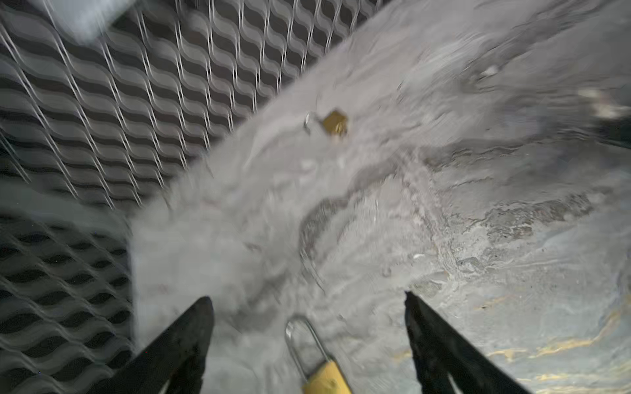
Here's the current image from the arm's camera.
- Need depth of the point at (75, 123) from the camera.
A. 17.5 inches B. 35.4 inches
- A.
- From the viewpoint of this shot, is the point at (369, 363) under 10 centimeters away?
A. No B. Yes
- A.
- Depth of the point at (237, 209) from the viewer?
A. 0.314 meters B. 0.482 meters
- B.
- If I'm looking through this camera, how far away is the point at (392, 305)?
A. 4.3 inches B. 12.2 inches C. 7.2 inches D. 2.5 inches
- B.
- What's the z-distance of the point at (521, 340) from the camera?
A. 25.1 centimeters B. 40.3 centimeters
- A.
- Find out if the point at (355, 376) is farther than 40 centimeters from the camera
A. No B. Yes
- A.
